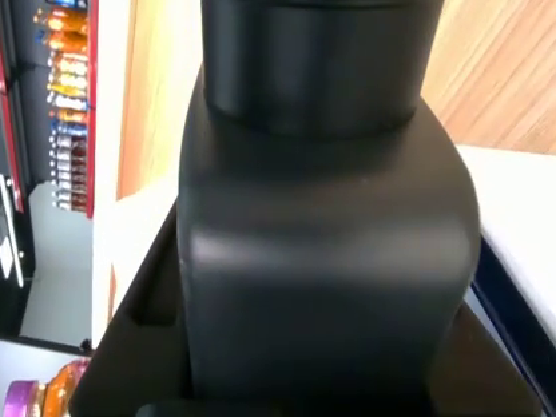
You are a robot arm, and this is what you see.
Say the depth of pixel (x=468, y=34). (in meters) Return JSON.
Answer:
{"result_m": 0.22}
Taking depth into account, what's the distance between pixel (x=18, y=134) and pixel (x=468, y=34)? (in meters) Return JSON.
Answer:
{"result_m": 2.23}
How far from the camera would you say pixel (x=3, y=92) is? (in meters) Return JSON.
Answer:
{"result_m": 1.79}
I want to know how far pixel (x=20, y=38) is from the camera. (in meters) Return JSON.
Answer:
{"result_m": 1.78}
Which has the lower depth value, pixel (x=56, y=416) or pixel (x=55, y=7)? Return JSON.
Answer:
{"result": "pixel (x=56, y=416)"}
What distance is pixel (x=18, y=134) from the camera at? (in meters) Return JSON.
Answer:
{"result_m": 1.99}
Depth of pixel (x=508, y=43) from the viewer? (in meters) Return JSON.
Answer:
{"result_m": 0.20}
